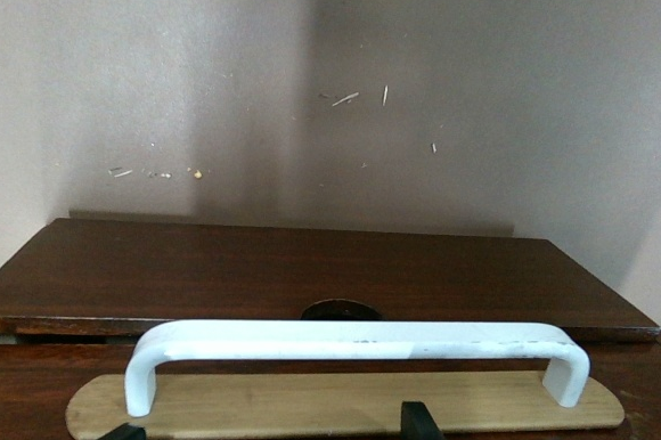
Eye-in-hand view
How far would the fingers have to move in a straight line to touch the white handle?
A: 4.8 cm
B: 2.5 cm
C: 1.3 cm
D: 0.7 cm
A
